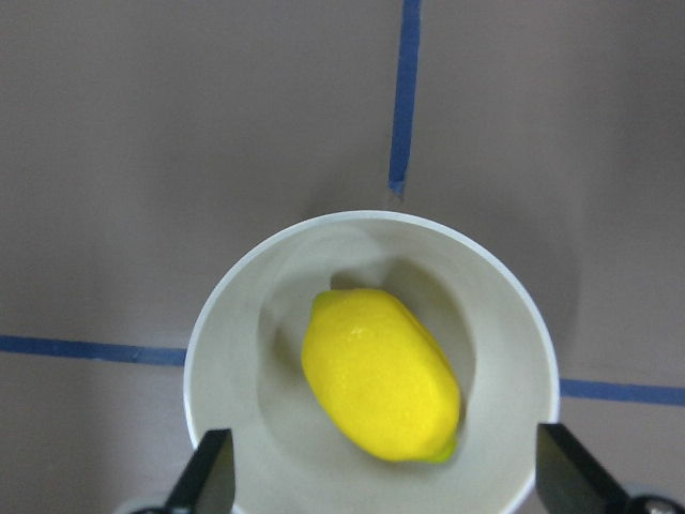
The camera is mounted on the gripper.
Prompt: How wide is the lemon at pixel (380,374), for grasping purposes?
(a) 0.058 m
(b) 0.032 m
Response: a

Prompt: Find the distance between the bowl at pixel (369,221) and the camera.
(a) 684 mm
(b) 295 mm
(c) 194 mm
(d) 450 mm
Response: c

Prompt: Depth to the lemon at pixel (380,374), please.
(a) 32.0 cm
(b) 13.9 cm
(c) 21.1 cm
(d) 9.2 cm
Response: c

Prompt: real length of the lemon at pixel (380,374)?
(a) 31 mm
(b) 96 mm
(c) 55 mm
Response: b

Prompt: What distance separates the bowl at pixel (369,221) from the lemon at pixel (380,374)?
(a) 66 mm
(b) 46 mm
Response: a

